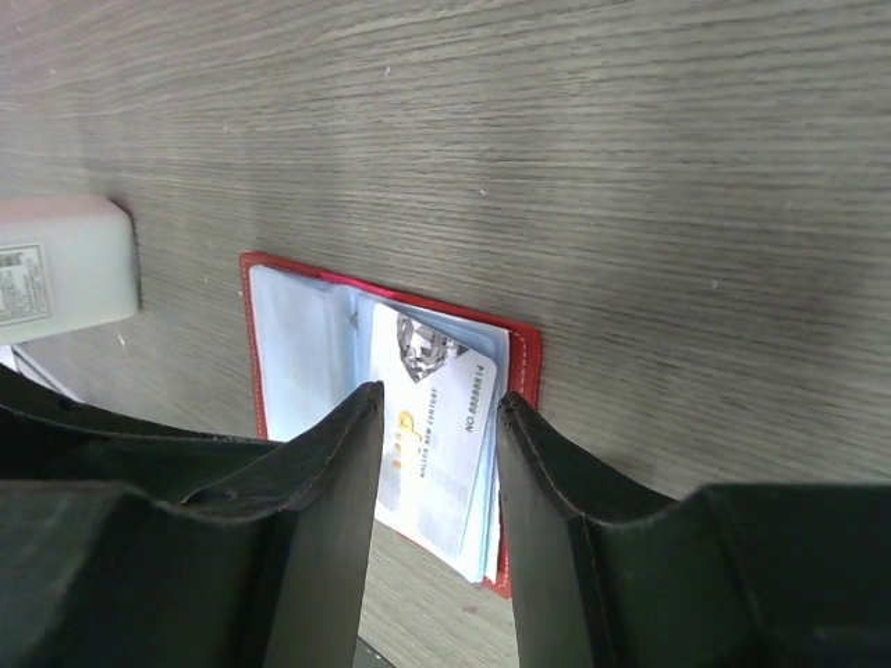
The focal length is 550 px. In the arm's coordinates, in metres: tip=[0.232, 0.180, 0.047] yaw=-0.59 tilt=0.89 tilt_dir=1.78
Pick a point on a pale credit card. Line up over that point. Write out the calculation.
Pale credit card: pixel (437, 382)
Spot straight below the gripper: (494, 373)
Gap right in the picture ≈ -0.023 m
Gap up in the picture ≈ -0.009 m
Picture right, in the arm's axes = (cos(yaw), sin(yaw)) = (cos(-0.59), sin(-0.59)) = (0.831, -0.556)
Picture up, in the arm's axes = (-sin(yaw), cos(yaw)) = (0.556, 0.831)
Move = gap right × picture right + gap up × picture up = -0.023 × (0.831, -0.556) + (-0.009) × (0.556, 0.831) = (-0.024, 0.005) m
Goal = tip + move = (0.232, 0.180) + (-0.024, 0.005) = (0.208, 0.185) m
Distance to move = √((-0.024)² + 0.005²) = 0.025 m
Already lined up (within 0.02 m)? 0.025 ≥ 0.02, so no
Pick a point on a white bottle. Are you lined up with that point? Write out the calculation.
White bottle: pixel (70, 274)
Spot straight below the gripper: (494, 373)
Gap right in the picture ≈ -0.282 m
Gap up in the picture ≈ -0.001 m
Picture right, in the arm's axes = (cos(yaw), sin(yaw)) = (cos(-0.59), sin(-0.59)) = (0.831, -0.556)
Picture up, in the arm's axes = (-sin(yaw), cos(yaw)) = (0.556, 0.831)
Move = gap right × picture right + gap up × picture up = -0.282 × (0.831, -0.556) + (-0.001) × (0.556, 0.831) = (-0.235, 0.156) m
Goal = tip + move = (0.232, 0.180) + (-0.235, 0.156) = (-0.003, 0.336) m
Distance to move = √((-0.235)² + 0.156²) = 0.282 m
Lined up (within 0.02 m)? 0.282 ≥ 0.02, so no
